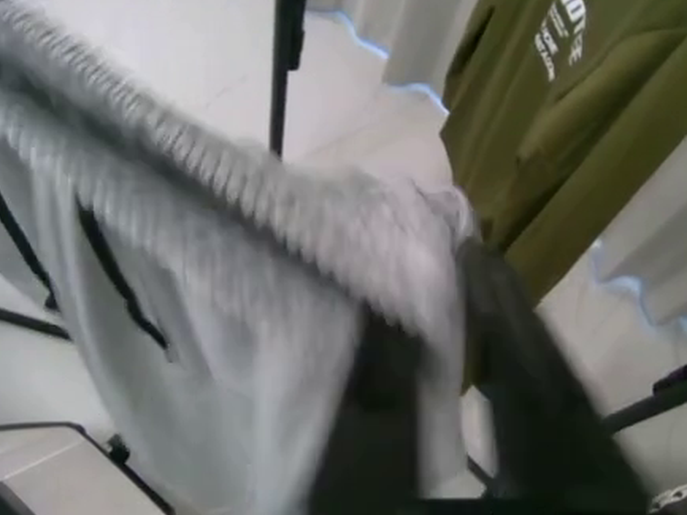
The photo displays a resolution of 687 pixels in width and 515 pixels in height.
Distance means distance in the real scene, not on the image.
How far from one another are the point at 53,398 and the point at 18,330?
0.149m

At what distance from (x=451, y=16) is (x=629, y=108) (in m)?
1.106

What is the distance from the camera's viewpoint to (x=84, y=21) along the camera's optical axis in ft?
4.692

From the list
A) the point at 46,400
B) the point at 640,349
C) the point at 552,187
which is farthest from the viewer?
the point at 640,349

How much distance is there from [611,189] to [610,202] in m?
0.011

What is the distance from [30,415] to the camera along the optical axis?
88.9 cm

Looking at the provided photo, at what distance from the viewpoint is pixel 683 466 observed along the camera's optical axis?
102.0cm

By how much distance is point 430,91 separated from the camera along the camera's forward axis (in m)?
1.479

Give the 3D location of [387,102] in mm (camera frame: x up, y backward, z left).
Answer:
(442, -1463, -130)

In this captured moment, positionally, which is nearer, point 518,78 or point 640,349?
point 518,78

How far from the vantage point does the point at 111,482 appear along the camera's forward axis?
0.655 metres

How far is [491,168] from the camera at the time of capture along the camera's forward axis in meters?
0.573

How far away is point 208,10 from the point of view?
1.541 metres

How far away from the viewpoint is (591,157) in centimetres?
36.4

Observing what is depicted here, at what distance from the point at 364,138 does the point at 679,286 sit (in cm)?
85.9

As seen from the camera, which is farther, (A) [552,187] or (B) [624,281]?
(B) [624,281]

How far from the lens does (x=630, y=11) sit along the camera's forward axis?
346mm

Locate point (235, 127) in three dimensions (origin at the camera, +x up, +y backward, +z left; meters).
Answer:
(0.324, -1.323, 0.264)

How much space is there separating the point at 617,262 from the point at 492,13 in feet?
2.631

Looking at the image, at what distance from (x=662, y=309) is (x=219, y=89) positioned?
49.03 inches

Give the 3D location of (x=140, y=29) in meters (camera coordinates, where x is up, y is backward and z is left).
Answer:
(0.613, -1.448, 0.538)

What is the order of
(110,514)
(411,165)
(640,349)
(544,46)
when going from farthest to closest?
(411,165), (640,349), (110,514), (544,46)

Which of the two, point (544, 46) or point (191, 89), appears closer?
point (544, 46)
